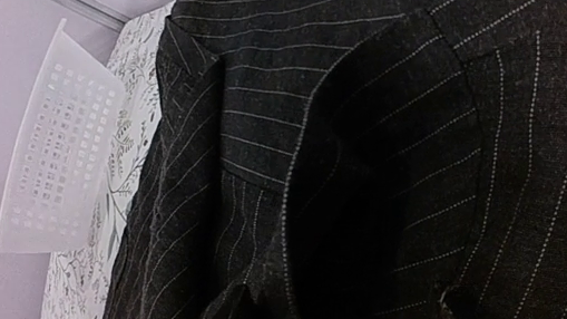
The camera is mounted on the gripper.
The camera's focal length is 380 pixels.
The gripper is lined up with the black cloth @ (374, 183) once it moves 0.012 meters right and 0.015 meters up.
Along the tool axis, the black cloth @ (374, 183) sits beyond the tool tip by 0.034 meters.
